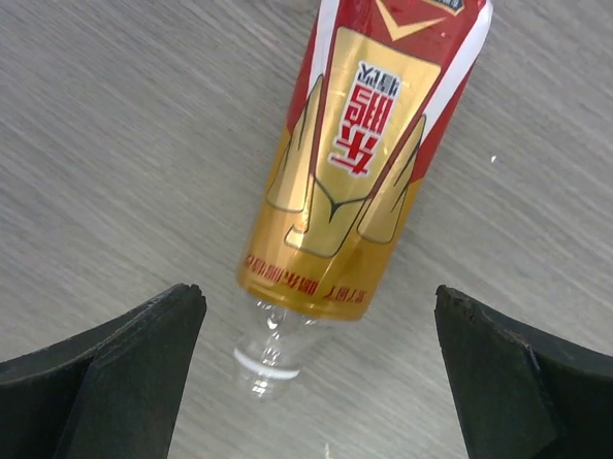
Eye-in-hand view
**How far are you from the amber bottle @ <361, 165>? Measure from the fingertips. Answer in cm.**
5.1 centimetres, roughly.

